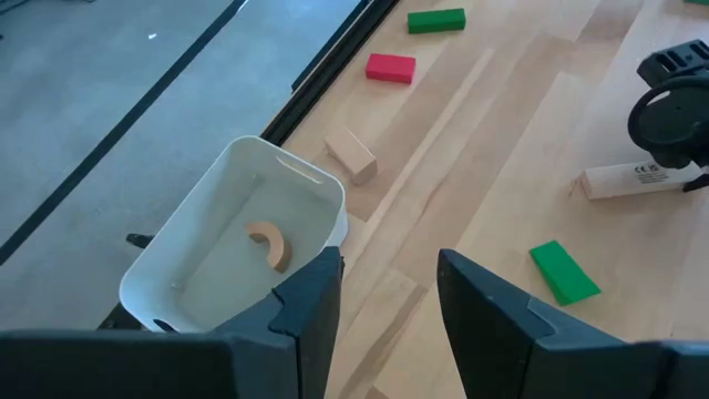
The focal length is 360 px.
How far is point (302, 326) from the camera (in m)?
0.062
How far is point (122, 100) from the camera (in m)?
1.646
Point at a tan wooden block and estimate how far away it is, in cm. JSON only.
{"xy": [348, 150], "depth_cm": 40.4}
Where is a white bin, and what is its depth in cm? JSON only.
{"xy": [201, 275], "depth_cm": 39.6}
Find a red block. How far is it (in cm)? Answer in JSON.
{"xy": [390, 68], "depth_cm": 45.8}
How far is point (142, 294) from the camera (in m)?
0.335
